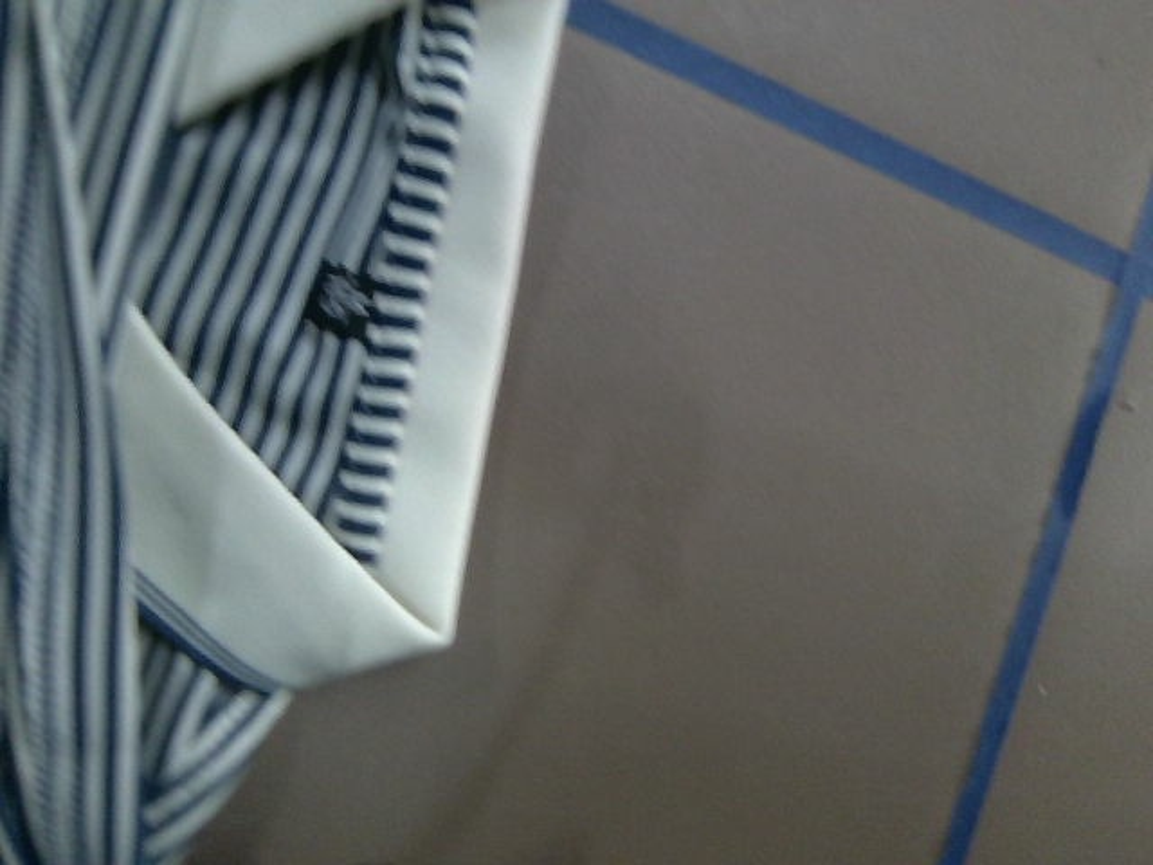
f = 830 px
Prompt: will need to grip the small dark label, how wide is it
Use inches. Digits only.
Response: 0.6

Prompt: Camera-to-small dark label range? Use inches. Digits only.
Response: 8.0

